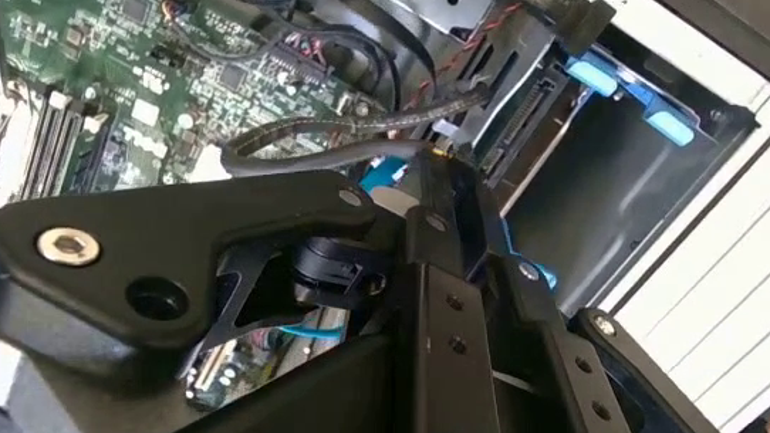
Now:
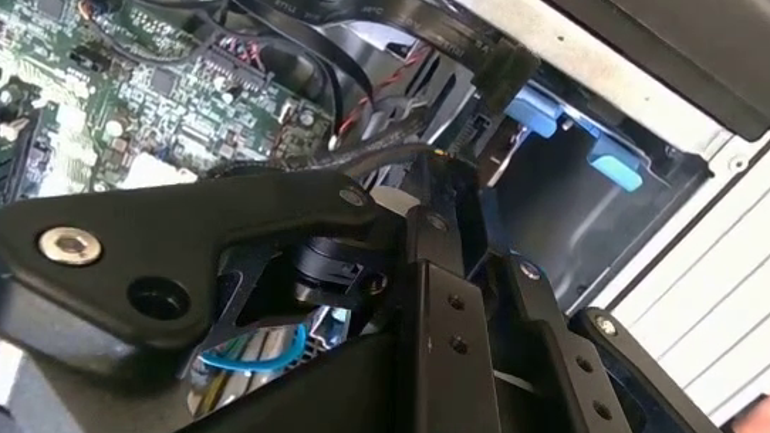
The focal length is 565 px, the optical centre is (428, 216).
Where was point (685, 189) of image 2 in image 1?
[732, 143]
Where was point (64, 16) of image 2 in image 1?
[146, 18]
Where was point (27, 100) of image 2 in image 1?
[107, 96]
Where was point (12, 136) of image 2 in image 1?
[94, 129]
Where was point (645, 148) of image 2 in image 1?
[695, 107]
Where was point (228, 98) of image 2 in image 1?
[291, 91]
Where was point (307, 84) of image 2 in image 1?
[362, 78]
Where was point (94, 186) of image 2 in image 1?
[162, 178]
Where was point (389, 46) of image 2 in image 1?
[453, 30]
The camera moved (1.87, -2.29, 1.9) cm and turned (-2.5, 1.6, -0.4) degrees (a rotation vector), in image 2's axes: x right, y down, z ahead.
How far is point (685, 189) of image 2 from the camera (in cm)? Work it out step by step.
Match in image 1: (732, 143)
Lens distortion: small
With the camera's turn undone = (732, 143) rotated by (2.5, -1.6, 0.4) degrees = (714, 121)
Disparity in y = 121 − 189 = -68 px
Pixels from centre = 121 − 216 = -95 px
Depth = (focal length × move down − pixels from centre × move ahead) / disparity = (565 × (-2.29) − (-95) × 1.9) / (-68) = (-1293.85 − (-180.5)) / (-68) = -1113.35 / (-68) = 16.4 cm
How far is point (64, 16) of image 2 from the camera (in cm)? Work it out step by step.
Match in image 1: (146, 18)
Lens distortion: small
With the camera's turn undone = (146, 18) rotated by (2.5, -1.6, 0.4) degrees = (123, -15)
Disparity in x = 123 − 64 = 59 px
Pixels from centre = 123 − 428 = -305 px
Depth = (focal length × move right − pixels from centre × move ahead) / disparity = (565 × 1.87 − (-305) × 1.9) / 59 = (1056.55 − (-579.5)) / 59 = 1636.05 / 59 = 27.7 cm
